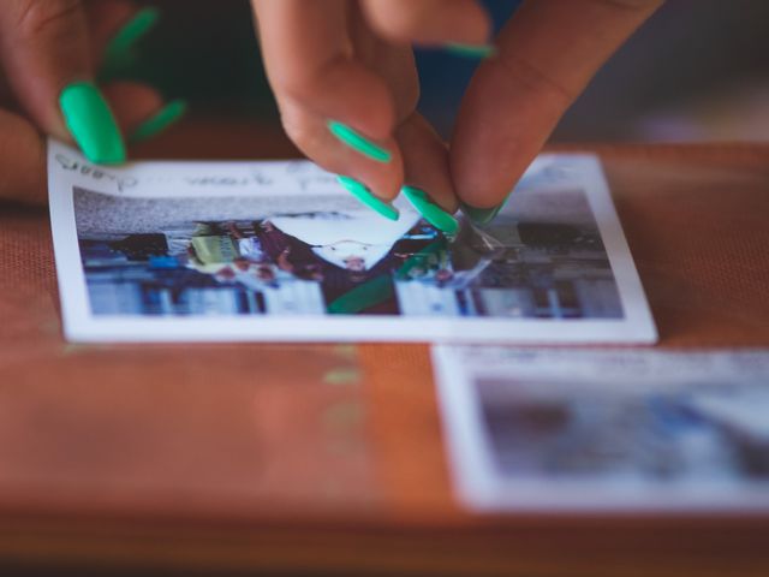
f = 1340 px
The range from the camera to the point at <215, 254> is 0.248 m.
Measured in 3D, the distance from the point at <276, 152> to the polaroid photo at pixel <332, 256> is 0.063 m.
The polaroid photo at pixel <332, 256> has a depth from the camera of 0.249 m.
